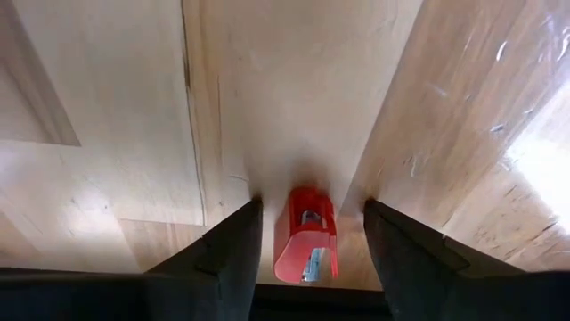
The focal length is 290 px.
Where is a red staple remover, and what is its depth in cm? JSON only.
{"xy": [305, 230], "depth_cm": 8.6}
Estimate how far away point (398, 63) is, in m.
0.068
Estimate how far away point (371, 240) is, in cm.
9.7
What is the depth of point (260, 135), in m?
0.082
